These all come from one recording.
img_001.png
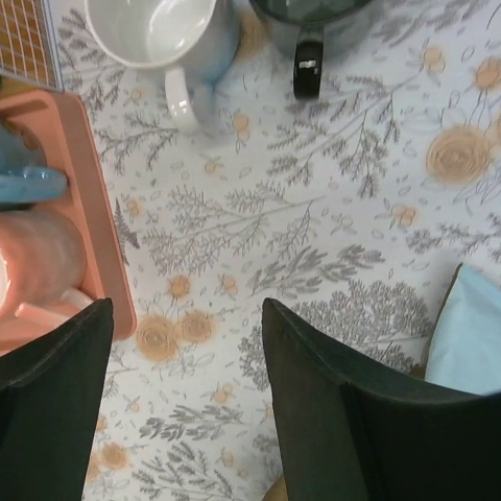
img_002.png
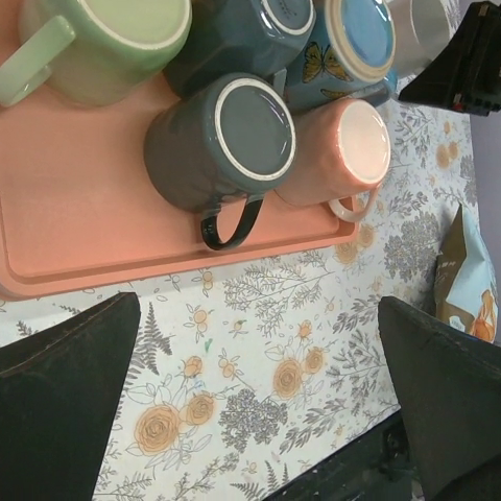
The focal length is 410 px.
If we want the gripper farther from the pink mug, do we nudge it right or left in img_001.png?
right

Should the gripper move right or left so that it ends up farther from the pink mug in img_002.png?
left

